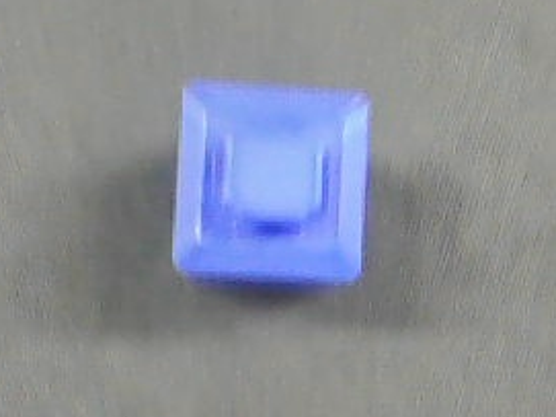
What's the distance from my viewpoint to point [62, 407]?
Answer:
Roughly 31.4cm
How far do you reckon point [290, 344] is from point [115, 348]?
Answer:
Roughly 5.3cm
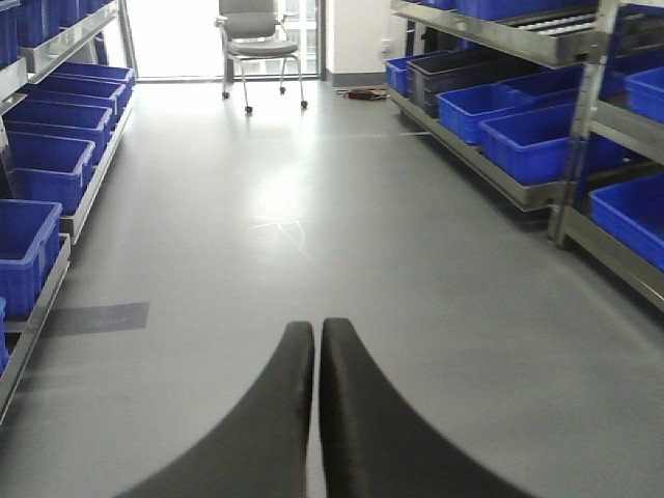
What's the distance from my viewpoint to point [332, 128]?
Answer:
Roughly 338.1cm
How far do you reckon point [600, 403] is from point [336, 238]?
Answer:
Roughly 108.8cm
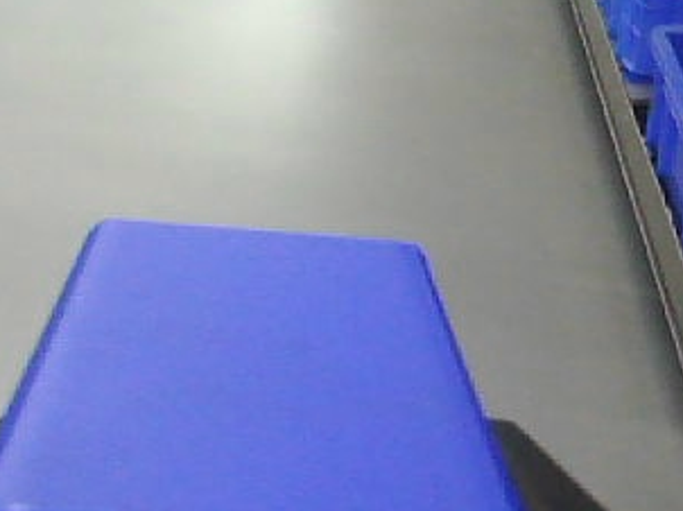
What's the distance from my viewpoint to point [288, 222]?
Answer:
Roughly 166.3cm
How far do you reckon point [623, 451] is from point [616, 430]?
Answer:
Roughly 3.1cm
